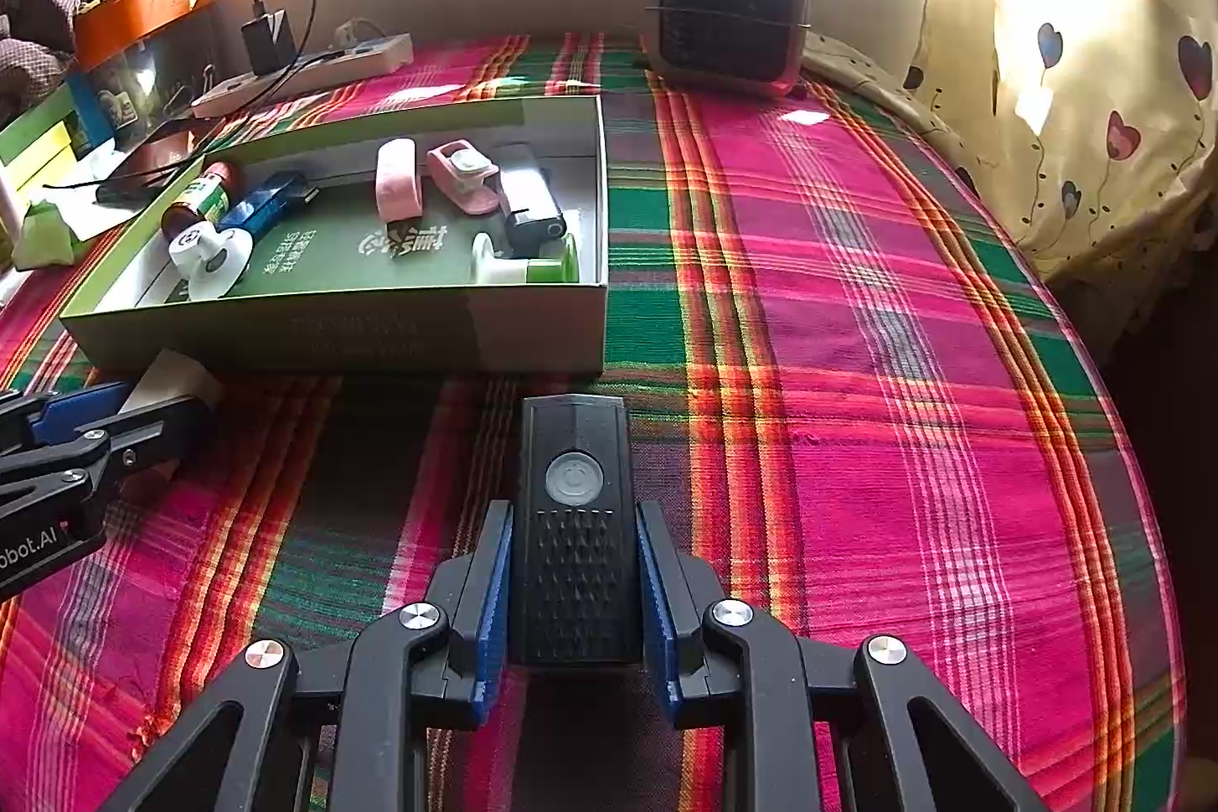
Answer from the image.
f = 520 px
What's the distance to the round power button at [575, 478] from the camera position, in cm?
approx. 11.3 cm
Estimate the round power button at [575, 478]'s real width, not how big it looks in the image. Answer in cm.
approx. 1.3 cm
